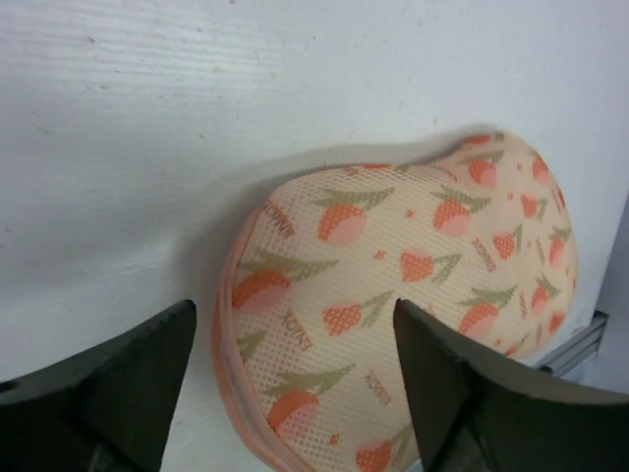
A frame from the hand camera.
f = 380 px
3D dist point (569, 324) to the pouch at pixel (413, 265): 20.0 in
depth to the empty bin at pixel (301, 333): Not in the image
